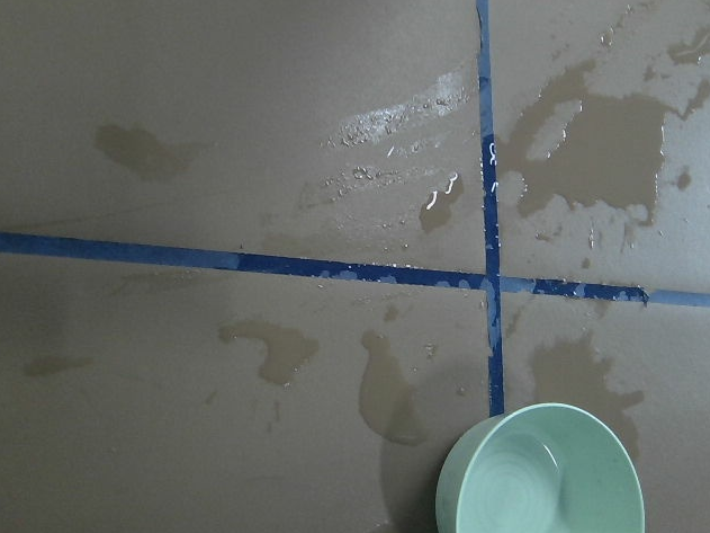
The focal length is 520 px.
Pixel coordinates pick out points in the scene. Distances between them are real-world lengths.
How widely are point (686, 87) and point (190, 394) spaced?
439mm

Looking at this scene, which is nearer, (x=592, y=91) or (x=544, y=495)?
(x=544, y=495)

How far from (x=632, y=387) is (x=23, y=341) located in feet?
1.199

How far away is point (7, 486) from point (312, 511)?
144mm

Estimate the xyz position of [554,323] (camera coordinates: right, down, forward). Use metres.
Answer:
(0.131, 0.038, 0.343)

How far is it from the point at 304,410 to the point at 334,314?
5.5 centimetres

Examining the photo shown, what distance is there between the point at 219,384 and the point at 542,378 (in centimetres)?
20.0

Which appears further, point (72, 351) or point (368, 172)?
point (368, 172)

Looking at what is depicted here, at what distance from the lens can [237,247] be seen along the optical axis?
0.938 ft

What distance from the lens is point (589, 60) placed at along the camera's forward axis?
0.392 m

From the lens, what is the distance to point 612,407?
1.138ft

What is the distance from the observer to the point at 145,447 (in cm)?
25.5

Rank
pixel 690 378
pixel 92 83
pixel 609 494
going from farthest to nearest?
pixel 690 378 → pixel 609 494 → pixel 92 83

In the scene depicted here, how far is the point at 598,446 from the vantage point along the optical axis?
0.299 m

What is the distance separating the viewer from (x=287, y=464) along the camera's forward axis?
0.904ft

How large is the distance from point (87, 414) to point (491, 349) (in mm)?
227

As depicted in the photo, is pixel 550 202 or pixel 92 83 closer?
pixel 92 83

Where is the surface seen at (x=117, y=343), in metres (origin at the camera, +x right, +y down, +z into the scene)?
(-0.118, 0.038, 0.259)

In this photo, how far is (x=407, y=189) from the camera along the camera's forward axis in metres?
0.325

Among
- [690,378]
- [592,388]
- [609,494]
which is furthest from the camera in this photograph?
[690,378]

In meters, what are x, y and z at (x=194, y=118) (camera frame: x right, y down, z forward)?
(-0.089, -0.082, 0.290)

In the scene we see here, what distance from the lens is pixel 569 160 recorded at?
1.214ft

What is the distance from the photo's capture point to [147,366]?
262mm
